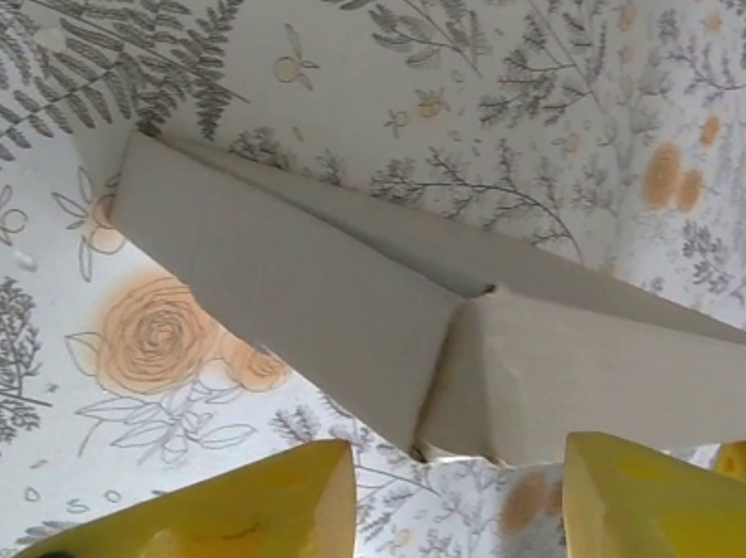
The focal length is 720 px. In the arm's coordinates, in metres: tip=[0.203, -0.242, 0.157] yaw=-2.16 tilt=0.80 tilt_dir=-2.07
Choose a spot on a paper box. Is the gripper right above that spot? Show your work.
Paper box: at (471, 344)
Going straight down, the gripper lands at: (65, 198)
Gap right in the image ≈ 0.017 m
Gap up in the image ≈ 0.005 m (measured parallel to the ground, though from here the point appears below the landing spot)
Image right, in the arm's axes = (cos(yaw), sin(yaw)) = (cos(-2.16), sin(-2.16)) = (-0.556, -0.831)
Image up, in the arm's axes = (-sin(yaw), cos(yaw)) = (0.831, -0.556)
Move = gap right * image right + gap up * image up = 0.017 * (-0.556, -0.831) + 0.005 * (0.831, -0.556) = (-0.005, -0.017) m
New position = tip + move = (0.203, -0.242) + (-0.005, -0.017) = (0.198, -0.259) m
Length of the move = sqrt((-0.005)^2 + (-0.017)^2) = 0.018 m
Lined up (within 0.02 m)? 0.018 < 0.02, so yes
